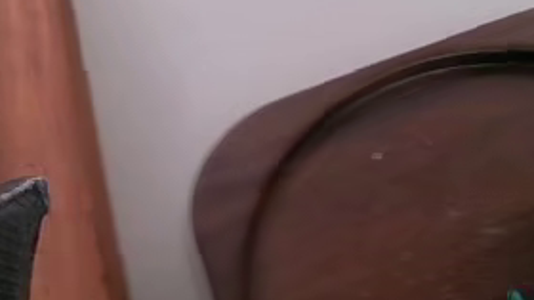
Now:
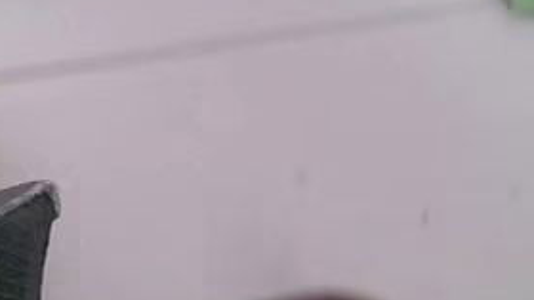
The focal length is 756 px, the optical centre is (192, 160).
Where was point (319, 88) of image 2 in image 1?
out of view
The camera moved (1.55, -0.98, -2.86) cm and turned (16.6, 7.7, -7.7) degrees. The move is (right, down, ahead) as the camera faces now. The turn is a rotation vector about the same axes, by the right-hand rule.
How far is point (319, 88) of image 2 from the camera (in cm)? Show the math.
Same point in image 1: out of view, so can't triangulate
Estimated depth: about 27.0 cm
